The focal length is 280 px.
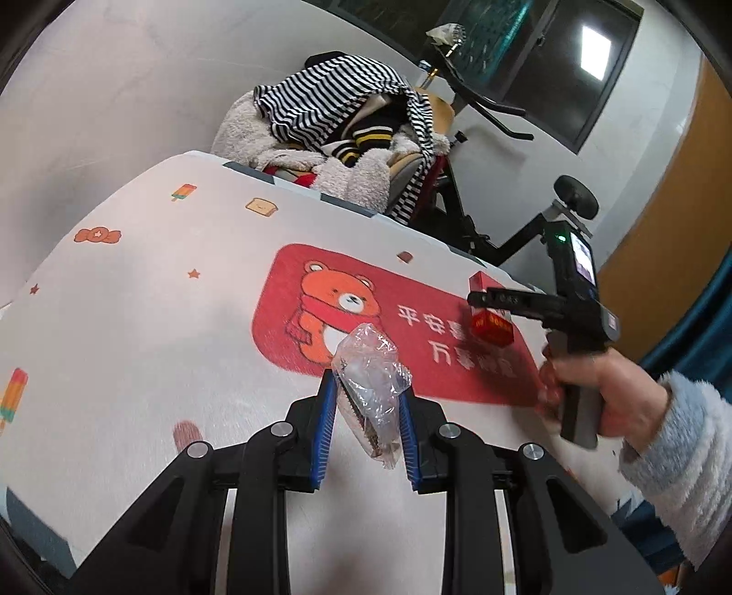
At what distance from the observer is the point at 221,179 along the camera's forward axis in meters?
0.363

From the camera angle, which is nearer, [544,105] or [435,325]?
[435,325]

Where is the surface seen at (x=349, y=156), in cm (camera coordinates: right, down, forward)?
(-3.7, -37.4, 64.3)

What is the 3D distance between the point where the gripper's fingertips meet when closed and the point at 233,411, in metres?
0.100

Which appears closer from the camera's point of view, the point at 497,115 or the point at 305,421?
the point at 305,421

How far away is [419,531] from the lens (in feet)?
0.486

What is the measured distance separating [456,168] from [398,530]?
57.53 inches

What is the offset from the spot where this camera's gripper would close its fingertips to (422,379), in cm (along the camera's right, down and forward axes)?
(5.6, 3.6, 12.7)

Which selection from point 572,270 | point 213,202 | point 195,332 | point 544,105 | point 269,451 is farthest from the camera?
point 544,105

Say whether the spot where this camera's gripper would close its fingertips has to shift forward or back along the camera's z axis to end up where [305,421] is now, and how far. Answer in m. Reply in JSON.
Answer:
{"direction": "back", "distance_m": 0.046}

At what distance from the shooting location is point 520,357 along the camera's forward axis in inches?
14.25

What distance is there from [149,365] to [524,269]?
1.409 m

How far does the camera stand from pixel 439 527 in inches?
6.04

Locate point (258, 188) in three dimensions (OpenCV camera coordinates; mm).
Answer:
(-164, -181, 390)

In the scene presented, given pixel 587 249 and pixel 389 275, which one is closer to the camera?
pixel 587 249

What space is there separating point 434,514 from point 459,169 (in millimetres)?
1434

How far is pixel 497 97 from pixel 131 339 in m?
1.710

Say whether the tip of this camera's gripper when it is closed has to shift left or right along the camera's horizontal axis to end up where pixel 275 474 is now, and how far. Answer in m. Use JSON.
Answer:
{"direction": "left", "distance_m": 0.022}

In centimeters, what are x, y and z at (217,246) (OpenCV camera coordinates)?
(-15.5, -6.3, 26.7)

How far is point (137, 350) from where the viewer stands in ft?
0.506

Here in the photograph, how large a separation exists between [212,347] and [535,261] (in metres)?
1.358

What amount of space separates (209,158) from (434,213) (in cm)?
92.9

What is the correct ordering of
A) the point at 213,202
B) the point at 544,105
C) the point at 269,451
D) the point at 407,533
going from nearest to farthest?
the point at 269,451, the point at 407,533, the point at 213,202, the point at 544,105

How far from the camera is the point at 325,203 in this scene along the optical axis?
0.450 m

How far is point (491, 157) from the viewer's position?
1.129m

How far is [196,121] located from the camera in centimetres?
63.0

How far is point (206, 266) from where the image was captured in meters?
0.240
